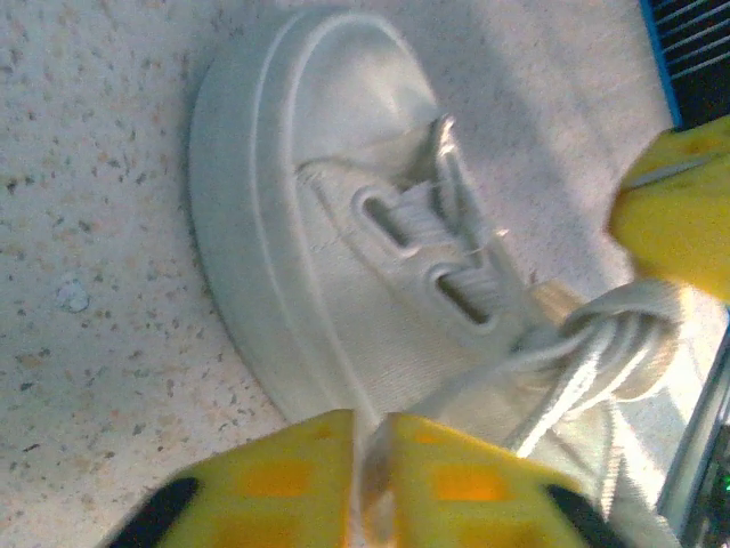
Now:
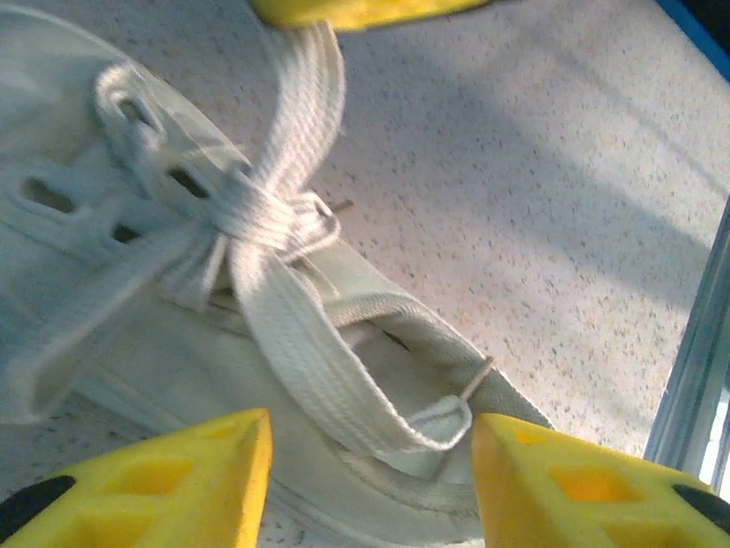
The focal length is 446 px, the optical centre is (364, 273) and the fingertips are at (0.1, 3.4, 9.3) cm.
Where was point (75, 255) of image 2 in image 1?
[392, 288]
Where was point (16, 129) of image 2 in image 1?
[373, 145]
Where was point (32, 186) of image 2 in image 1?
[373, 205]
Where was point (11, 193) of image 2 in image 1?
[357, 206]
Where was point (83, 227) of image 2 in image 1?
[409, 266]
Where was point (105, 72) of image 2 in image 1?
[441, 123]
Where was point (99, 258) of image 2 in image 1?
[418, 302]
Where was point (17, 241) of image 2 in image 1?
[341, 251]
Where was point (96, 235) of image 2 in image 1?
[421, 280]
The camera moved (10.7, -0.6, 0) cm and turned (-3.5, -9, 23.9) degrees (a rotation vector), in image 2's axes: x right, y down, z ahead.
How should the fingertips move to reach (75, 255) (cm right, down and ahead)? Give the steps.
Match in image 1: (392, 288)
Lens distortion: small
Without the rotation = (392, 288) rotated by (3.5, 9, -23.9) degrees = (460, 234)
Disparity in x = 460 − 75 = 385 px
Pixels from centre = 460 − 364 = 96 px
Depth = (focal length × move right − pixels from centre × move ahead) / disparity = (446 × 10.7 − 96 × 0) / 385 = (4772.2 − 0) / 385 = 4772.2 / 385 = 12.4 cm
Right of the camera ≈ -8.2 cm
Down from the camera ≈ -0.5 cm
From the fingertips = (right, down, depth) − fingertips = (-8.2, -0.5, 12.4) − (0.1, 3.4, 9.3) = (-8.3, -3.9, 3.1) cm
Between the fingers? no
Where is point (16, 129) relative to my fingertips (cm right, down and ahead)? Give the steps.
Match in image 1: (373, 145)
Lens distortion: small
Without the rotation = (373, 145) rotated by (3.5, 9, -23.9) degrees = (383, 108)
Disparity in x = 383 − 16 = 367 px
Pixels from centre = 383 − 364 = 19 px
Depth = (focal length × move right − pixels from centre × move ahead) / disparity = (446 × 10.7 − 19 × 0) / 367 = (4772.2 − 0) / 367 = 4772.2 / 367 = 13.0 cm
Right of the camera ≈ -10.3 cm
Down from the camera ≈ -4.3 cm
From the fingertips = (right, down, depth) − fingertips = (-10.3, -4.3, 13.0) − (0.1, 3.4, 9.3) = (-10.4, -7.7, 3.7) cm
Between the fingers? no
